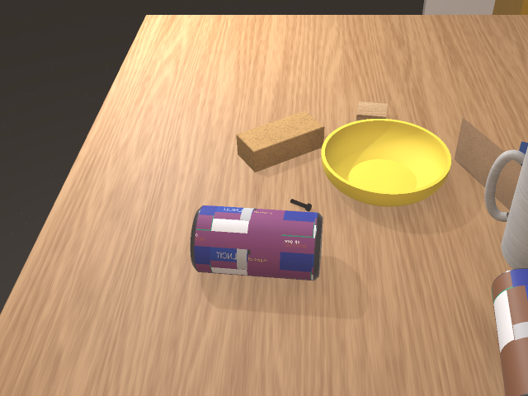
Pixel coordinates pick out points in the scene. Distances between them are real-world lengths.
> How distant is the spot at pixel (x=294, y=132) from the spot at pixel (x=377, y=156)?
approx. 10.7 cm
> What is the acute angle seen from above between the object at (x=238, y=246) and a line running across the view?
approx. 8 degrees
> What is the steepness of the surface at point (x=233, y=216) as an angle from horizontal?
approx. 1 degree
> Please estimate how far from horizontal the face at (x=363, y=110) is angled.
approx. 0 degrees
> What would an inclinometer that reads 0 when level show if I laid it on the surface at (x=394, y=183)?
approx. 0 degrees
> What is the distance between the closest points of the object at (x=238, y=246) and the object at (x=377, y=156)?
approx. 6.4 cm
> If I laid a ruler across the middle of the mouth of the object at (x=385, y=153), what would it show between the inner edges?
approx. 13.8 cm
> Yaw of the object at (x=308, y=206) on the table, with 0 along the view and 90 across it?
approx. 56 degrees
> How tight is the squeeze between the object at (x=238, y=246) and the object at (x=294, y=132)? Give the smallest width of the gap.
approx. 12.0 cm
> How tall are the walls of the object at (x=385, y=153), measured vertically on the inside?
approx. 3.7 cm
